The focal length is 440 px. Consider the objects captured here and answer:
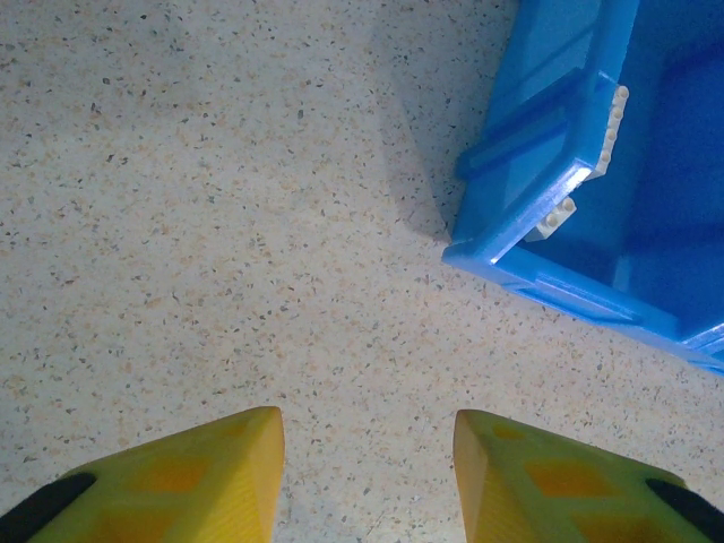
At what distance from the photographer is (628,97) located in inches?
12.50

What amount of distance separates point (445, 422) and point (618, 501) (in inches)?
8.51

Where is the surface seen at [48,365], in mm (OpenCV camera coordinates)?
(-149, 45, 206)

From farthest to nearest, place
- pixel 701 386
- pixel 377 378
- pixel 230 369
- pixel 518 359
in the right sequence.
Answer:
pixel 701 386 > pixel 518 359 > pixel 377 378 > pixel 230 369

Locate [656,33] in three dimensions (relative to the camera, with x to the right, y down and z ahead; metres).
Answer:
(0.211, -0.170, 0.312)

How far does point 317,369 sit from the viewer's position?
0.243m

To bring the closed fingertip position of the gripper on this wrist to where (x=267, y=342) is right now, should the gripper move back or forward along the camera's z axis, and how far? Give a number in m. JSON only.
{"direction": "forward", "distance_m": 0.143}

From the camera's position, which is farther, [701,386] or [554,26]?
[701,386]

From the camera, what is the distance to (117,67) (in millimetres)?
222

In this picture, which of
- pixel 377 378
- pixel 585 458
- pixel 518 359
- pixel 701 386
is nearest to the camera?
pixel 585 458

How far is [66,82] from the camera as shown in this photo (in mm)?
215

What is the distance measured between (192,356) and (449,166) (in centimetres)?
18.5

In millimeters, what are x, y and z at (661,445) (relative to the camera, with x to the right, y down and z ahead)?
(214, 125, 312)

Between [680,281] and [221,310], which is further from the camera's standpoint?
[680,281]

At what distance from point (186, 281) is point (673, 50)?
1.224 ft

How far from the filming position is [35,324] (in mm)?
206

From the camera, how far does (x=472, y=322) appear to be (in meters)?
0.273

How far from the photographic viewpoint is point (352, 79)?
10.20 inches

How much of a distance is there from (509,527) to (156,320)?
0.204 metres

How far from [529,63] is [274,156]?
153 mm

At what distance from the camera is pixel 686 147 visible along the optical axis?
0.957ft

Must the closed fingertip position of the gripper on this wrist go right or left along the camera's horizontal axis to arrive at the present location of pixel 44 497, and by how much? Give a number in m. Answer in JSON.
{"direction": "left", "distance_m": 0.043}

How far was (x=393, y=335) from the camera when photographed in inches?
10.14

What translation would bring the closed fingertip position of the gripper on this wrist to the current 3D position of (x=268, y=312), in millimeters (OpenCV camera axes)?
(-52, -12, 145)

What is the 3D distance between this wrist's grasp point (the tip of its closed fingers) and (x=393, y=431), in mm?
172

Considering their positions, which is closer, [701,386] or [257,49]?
[257,49]

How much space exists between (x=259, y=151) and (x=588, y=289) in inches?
7.52
